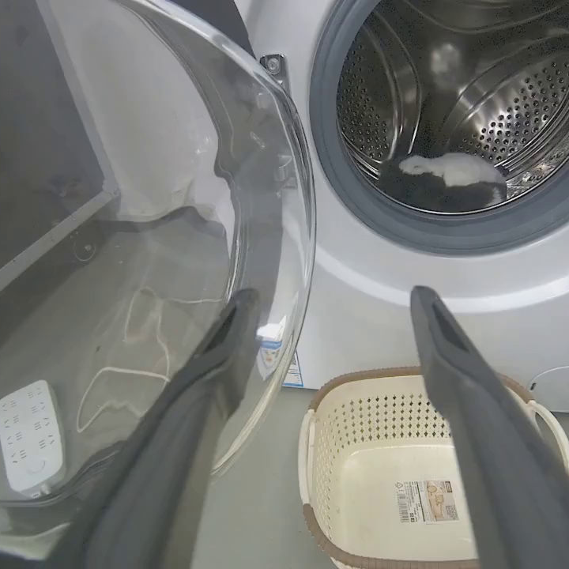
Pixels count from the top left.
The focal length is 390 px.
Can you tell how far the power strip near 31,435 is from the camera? Roughly 644 mm.
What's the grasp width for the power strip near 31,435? Roughly 104 mm.
